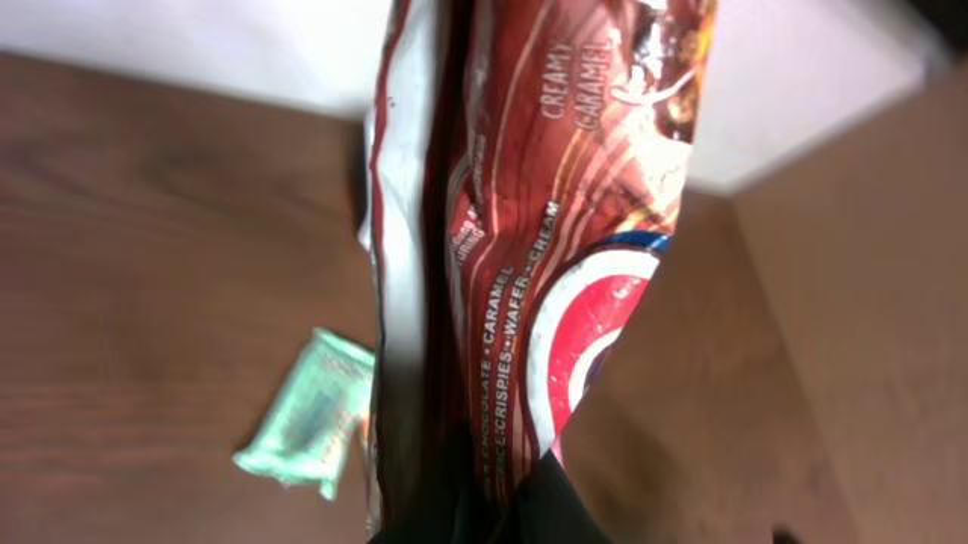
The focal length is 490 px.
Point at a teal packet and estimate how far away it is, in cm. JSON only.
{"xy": [297, 451], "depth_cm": 40.7}
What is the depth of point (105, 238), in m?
0.391
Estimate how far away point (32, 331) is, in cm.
34.7
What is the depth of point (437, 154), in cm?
10.3
